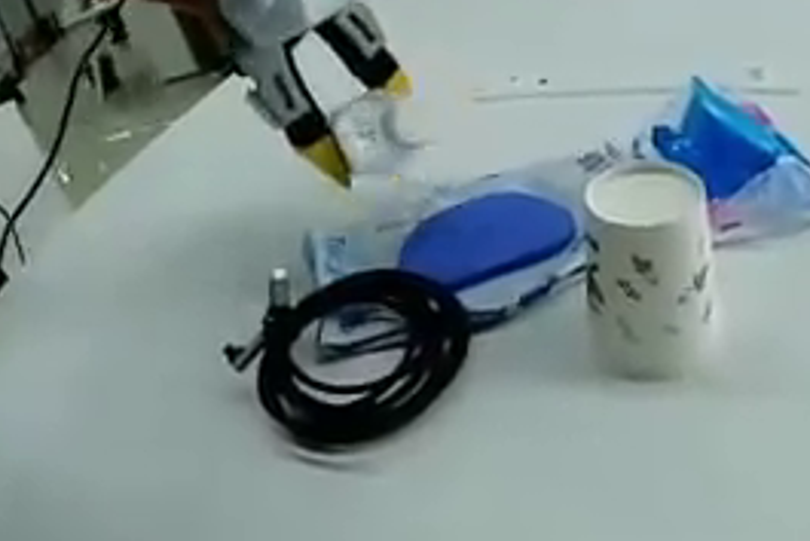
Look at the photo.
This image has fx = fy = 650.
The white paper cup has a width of 0.054m.
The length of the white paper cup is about 0.096m.
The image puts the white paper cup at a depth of 0.253m.
